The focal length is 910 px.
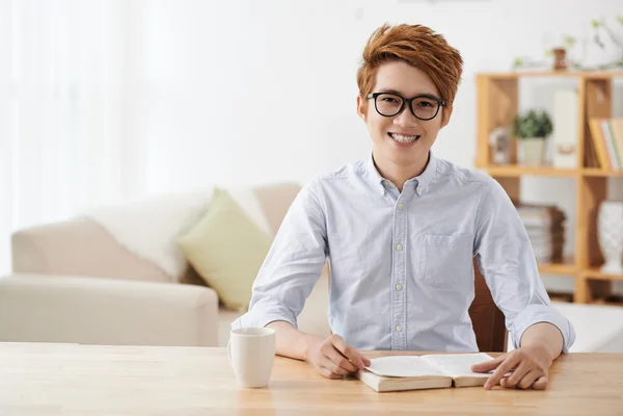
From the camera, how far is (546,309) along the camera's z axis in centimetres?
167

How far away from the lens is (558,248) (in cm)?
445

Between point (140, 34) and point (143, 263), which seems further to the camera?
point (140, 34)

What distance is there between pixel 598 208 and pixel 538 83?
71 centimetres

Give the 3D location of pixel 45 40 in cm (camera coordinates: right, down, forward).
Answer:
(-122, -77, 418)

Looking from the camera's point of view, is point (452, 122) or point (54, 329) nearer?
point (54, 329)

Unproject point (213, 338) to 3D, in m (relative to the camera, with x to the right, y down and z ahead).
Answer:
(-0.29, 0.39, 2.74)

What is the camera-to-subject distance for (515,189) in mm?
4570

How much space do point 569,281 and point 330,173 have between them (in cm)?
305

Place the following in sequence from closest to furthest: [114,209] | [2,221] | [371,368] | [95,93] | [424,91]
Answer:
[371,368], [424,91], [114,209], [2,221], [95,93]

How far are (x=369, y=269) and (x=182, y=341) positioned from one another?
3.38 feet

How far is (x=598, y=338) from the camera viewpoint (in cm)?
286

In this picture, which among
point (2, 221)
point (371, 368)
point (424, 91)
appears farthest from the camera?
point (2, 221)

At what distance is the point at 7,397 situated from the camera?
135 centimetres

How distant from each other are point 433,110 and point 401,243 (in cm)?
27

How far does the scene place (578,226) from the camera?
4.32m

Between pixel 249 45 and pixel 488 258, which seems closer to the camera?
pixel 488 258

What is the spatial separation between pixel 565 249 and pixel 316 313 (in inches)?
72.6

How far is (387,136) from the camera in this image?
5.89 ft

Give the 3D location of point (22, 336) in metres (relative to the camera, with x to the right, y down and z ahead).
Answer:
(-0.88, 0.39, 2.79)

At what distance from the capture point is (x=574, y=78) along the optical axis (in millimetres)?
4559

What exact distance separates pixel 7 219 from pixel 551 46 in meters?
2.72

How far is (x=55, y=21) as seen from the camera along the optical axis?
14.0ft
